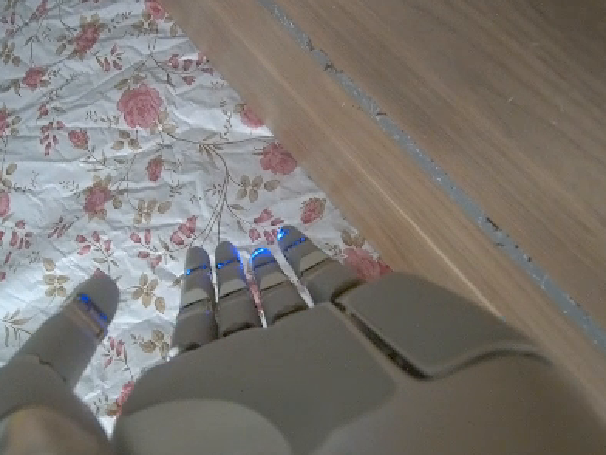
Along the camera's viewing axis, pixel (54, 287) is 51.6 cm out.
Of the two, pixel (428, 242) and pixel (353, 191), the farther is pixel (353, 191).
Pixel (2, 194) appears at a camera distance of 55.1 cm.
